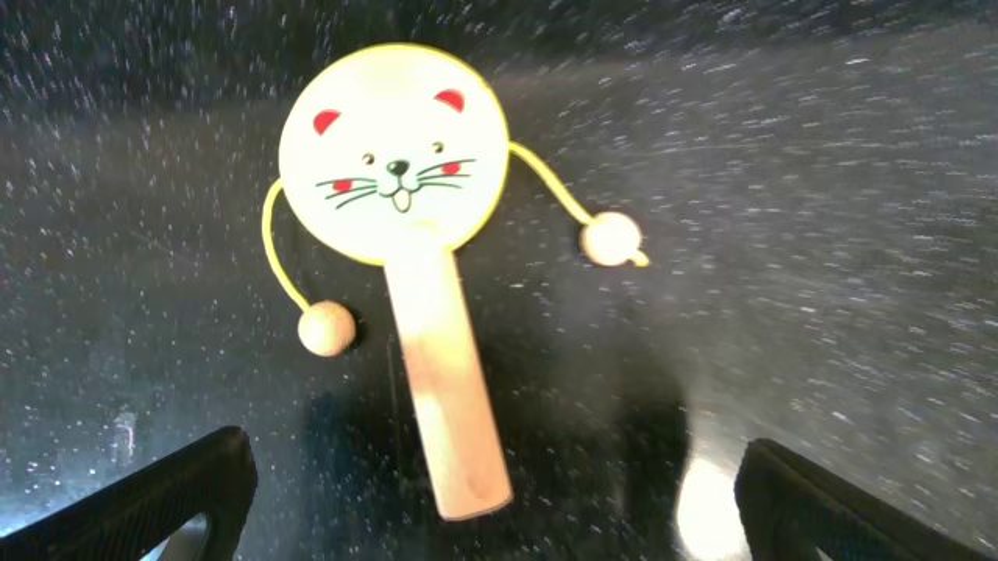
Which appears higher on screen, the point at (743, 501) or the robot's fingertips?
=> the robot's fingertips
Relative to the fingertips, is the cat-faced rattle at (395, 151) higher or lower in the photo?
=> higher
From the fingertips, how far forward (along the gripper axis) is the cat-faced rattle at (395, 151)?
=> 2.9 centimeters
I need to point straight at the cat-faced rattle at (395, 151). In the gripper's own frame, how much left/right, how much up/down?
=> left: 2.1 centimeters, then up: 4.9 centimeters
